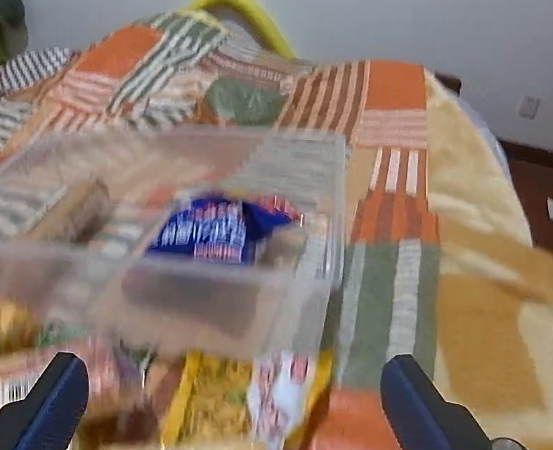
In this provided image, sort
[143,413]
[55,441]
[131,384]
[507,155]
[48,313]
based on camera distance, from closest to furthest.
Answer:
[55,441] → [131,384] → [143,413] → [48,313] → [507,155]

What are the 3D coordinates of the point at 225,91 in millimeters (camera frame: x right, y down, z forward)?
(-72, -198, 621)

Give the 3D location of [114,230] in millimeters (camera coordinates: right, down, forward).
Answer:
(-131, 3, 338)

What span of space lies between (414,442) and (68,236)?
29.5cm

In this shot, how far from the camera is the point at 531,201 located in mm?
1484

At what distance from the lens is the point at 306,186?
344mm

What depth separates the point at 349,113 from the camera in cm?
65.6

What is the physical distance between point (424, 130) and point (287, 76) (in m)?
0.276

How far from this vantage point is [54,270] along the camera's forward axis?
211 millimetres

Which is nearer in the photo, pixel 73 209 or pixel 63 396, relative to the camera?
pixel 63 396

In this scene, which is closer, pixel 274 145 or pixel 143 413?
pixel 143 413

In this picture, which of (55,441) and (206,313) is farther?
(206,313)

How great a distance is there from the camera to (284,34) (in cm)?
154.3

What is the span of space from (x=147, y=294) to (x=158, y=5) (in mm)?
1602

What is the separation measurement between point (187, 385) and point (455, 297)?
181mm

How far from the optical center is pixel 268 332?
21.5 centimetres

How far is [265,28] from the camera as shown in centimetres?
151.6

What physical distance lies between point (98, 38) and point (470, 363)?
71.02 inches

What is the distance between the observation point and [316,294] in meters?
0.196

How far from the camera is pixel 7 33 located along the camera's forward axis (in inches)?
59.92

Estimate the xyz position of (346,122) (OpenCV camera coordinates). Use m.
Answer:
(0.105, -0.153, 0.636)

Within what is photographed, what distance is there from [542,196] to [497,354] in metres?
1.609

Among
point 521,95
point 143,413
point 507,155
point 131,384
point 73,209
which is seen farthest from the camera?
point 507,155
